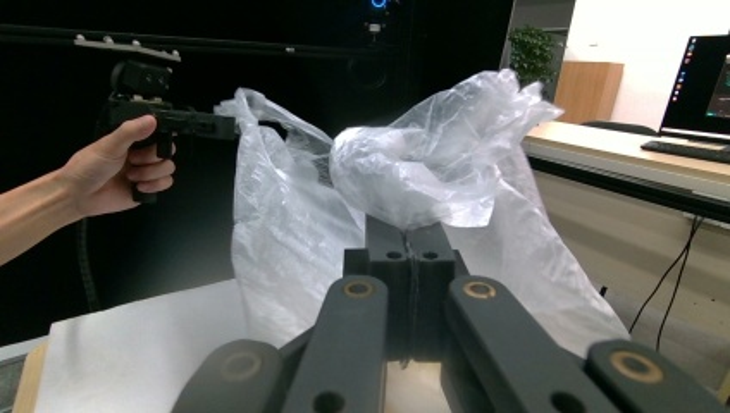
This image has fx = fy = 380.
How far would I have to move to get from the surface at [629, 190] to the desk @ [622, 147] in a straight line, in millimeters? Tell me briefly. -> A straight line from the surface at [629, 190] to the desk @ [622, 147] would be 594 mm long.
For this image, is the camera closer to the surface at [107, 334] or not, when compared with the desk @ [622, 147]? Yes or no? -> yes
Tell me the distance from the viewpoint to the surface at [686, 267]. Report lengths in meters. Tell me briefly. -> Measured from the camera, the surface at [686, 267] is 1.185 m away.
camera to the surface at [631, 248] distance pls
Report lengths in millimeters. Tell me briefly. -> The estimated depth of the surface at [631, 248] from the camera is 1291 mm.
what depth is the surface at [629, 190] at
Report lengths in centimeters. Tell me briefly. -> The surface at [629, 190] appears at a camera distance of 95.7 cm.
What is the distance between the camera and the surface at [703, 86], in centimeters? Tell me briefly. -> Looking through the camera, the surface at [703, 86] is about 140.6 cm away.
